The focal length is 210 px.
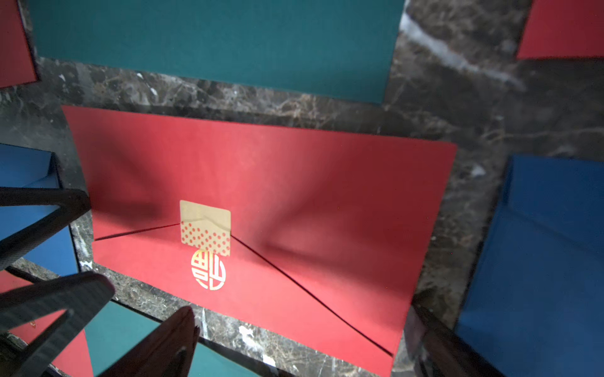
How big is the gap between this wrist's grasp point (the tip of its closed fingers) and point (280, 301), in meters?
0.025

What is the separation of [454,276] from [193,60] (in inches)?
5.83

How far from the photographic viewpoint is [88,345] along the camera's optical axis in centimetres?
21.6

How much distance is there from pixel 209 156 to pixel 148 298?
5.05 inches

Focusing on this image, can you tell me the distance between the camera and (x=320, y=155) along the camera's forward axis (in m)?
0.091

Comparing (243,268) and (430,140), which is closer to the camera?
(430,140)

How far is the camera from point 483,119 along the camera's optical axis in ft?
0.237

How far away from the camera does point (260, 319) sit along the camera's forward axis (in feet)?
0.410

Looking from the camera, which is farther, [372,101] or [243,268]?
[243,268]

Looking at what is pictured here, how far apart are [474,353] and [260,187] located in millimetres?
97

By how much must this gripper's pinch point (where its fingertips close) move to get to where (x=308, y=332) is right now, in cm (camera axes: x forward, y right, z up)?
(2.0, 0.4, -2.0)

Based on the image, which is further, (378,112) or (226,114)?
(226,114)

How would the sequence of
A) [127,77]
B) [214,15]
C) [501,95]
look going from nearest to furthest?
1. [501,95]
2. [214,15]
3. [127,77]

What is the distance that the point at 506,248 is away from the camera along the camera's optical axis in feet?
0.254

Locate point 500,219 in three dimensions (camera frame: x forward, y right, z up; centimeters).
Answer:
(7.6, 7.3, -0.9)

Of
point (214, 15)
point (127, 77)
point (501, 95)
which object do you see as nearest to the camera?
point (501, 95)

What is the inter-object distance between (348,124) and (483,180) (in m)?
0.052

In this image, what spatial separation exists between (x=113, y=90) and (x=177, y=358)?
140 mm

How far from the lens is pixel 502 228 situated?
0.076 metres

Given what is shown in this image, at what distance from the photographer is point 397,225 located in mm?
87

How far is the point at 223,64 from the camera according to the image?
98mm

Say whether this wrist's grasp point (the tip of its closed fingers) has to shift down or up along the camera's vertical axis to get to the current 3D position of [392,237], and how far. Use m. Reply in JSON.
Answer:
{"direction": "up", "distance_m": 0.033}

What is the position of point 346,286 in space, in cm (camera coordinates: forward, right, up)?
(10.2, 2.3, -4.2)

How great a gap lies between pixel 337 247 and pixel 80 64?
0.183m

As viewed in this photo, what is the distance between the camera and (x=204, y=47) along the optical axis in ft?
0.326

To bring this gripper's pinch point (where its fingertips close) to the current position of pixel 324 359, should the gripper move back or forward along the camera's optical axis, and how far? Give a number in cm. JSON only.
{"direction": "forward", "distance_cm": 2.4}

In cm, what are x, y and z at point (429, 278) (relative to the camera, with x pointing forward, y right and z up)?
(9.0, 5.6, -3.4)
